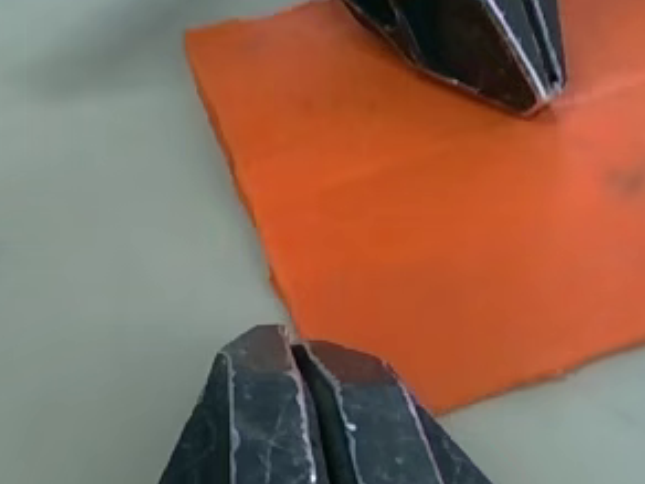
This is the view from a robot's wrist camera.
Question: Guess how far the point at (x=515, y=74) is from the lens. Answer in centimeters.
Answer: Close to 12.7 centimeters.

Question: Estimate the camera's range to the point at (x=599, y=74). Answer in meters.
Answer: The camera is 0.139 meters from the point at (x=599, y=74).

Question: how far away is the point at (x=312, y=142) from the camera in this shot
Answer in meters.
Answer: 0.136 meters from the camera.

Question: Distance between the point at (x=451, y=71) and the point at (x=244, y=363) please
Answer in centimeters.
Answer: I get 7.0 centimeters.

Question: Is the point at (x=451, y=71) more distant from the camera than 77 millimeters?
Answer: yes

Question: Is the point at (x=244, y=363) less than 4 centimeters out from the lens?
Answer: no

